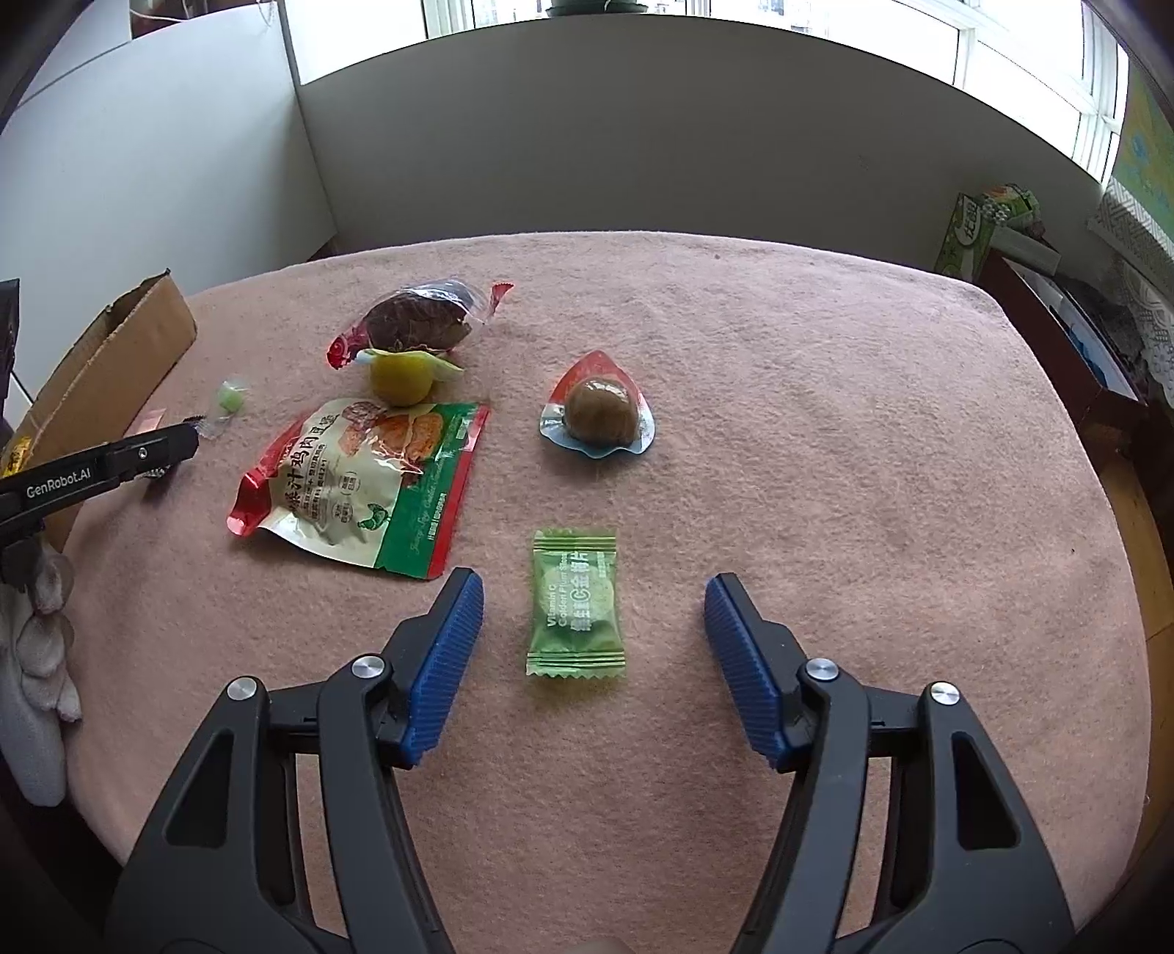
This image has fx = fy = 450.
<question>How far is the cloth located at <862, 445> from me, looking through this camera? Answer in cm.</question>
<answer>Roughly 14.9 centimetres.</answer>
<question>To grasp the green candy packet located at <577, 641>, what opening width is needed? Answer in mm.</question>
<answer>Roughly 22 millimetres.</answer>
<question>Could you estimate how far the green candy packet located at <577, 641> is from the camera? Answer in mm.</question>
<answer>Roughly 109 millimetres.</answer>
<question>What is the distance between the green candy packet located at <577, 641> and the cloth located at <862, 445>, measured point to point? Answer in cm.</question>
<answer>Roughly 12.5 centimetres.</answer>
